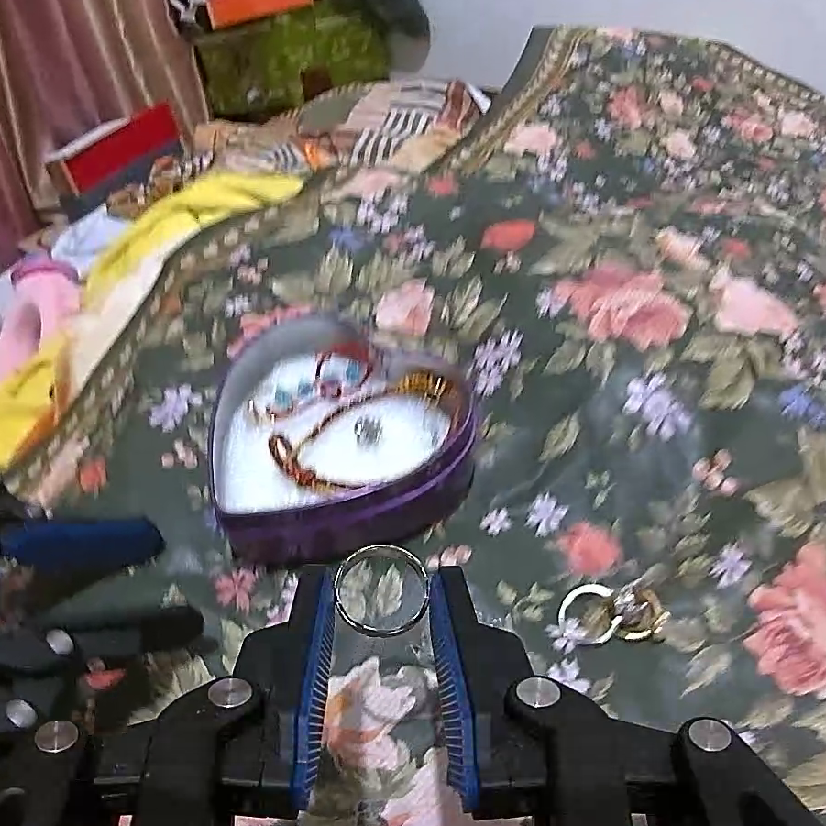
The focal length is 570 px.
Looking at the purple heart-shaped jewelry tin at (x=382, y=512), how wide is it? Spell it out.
Four inches.
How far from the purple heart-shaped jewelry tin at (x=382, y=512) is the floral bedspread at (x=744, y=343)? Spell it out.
Seven inches.
